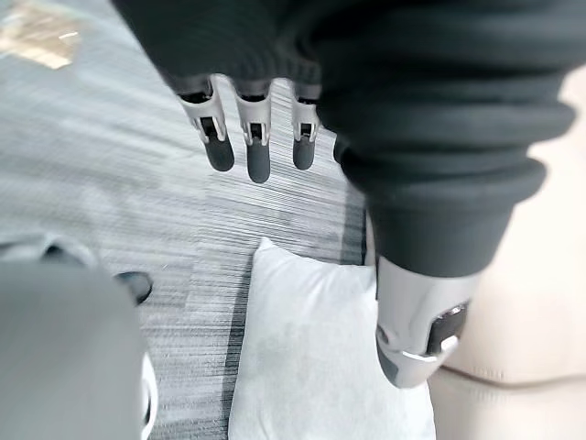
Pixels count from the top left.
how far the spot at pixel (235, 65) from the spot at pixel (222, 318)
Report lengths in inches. about 21.2 in
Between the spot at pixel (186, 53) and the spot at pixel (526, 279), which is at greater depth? the spot at pixel (526, 279)
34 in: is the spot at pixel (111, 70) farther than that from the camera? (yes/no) no
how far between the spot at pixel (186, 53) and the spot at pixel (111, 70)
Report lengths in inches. about 25.2 in
